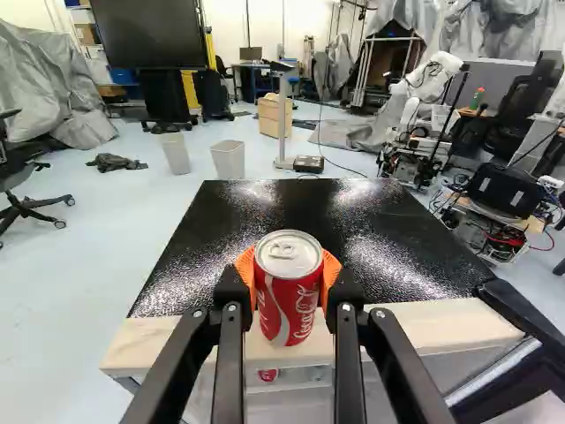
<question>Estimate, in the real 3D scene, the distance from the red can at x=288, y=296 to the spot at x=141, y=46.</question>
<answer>Around 449.1 cm, point to point.</answer>
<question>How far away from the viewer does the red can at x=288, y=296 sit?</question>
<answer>Approximately 16.4 cm.</answer>
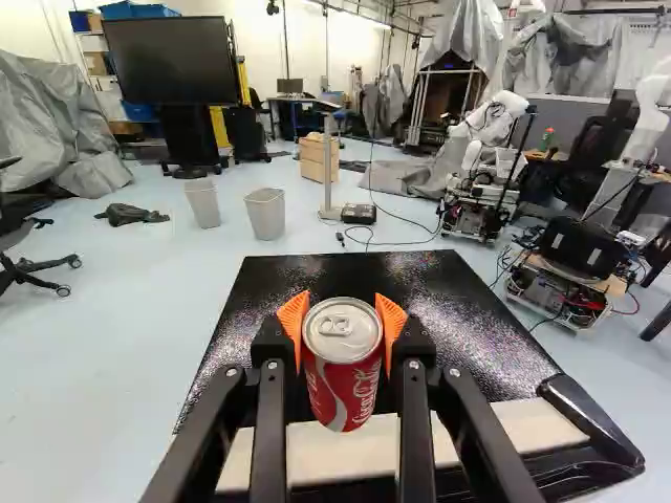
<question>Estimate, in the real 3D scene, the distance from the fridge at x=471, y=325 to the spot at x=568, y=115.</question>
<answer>Around 335.4 cm, point to point.</answer>
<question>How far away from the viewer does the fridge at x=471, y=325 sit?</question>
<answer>Approximately 38.6 cm.</answer>
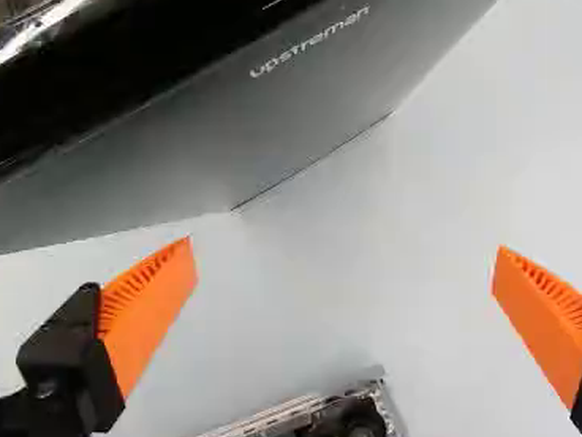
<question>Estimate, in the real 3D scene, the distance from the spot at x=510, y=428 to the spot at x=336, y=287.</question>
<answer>Around 56.2 cm, point to point.</answer>
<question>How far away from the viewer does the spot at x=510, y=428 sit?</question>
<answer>Approximately 93.3 cm.</answer>
